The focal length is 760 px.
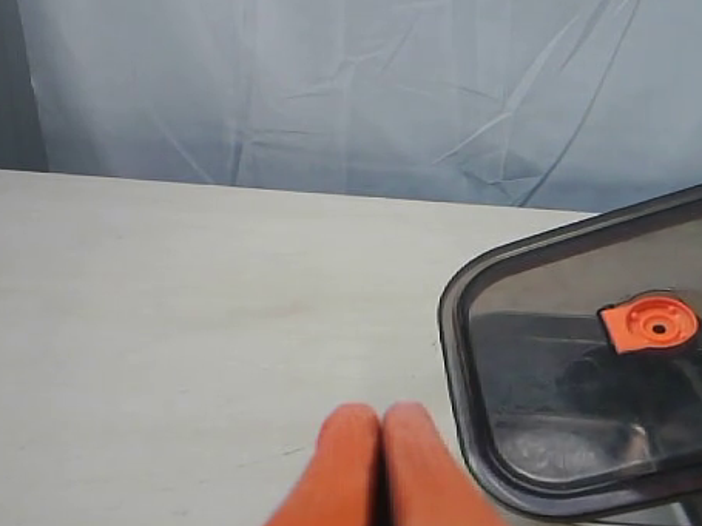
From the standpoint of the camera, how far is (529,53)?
2.194 ft

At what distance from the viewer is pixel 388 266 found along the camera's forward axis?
0.579 meters

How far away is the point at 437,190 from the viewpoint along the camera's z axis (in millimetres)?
739

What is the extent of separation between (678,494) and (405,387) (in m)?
0.197

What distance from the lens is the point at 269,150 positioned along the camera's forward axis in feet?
2.402

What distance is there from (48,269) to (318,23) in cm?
30.9

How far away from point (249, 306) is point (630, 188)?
408 mm

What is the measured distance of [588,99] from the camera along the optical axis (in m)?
0.684

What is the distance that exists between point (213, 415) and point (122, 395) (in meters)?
0.054

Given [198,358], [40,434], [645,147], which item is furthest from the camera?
[645,147]

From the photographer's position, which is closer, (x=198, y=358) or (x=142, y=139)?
(x=198, y=358)

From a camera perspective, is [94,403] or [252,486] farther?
[94,403]

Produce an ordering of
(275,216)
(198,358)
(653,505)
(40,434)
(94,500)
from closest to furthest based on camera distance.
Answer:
(653,505), (94,500), (40,434), (198,358), (275,216)

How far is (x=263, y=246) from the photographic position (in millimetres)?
594

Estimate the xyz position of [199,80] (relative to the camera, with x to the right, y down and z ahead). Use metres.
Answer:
(-0.139, -0.168, 0.705)

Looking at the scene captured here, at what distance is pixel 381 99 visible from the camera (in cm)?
69.9

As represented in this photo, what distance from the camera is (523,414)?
313mm

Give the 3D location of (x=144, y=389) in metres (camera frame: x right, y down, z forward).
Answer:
(-0.116, 0.071, 0.433)

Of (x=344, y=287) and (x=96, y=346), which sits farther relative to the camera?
(x=344, y=287)

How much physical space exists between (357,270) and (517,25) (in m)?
0.269

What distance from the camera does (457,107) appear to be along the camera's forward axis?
2.287 ft

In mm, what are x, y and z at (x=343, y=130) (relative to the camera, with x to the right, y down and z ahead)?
(-7, -125, 715)

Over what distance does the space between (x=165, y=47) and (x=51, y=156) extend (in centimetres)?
16.7
